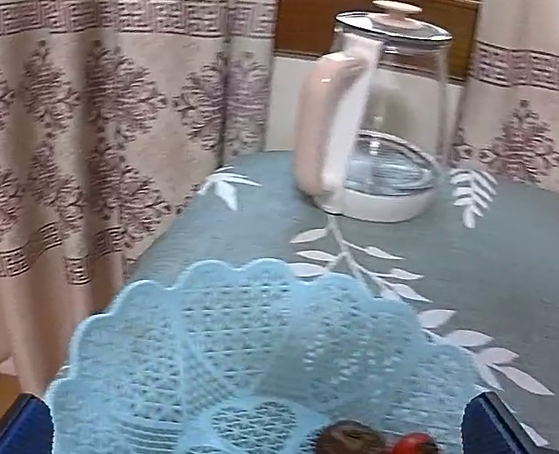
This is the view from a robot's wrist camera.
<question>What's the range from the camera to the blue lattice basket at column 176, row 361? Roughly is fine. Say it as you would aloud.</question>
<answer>Two hundred sixty-five millimetres</answer>
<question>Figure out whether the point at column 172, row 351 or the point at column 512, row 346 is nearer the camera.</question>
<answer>The point at column 172, row 351</answer>
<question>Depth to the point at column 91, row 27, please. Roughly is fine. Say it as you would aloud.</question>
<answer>Six hundred forty-eight millimetres</answer>
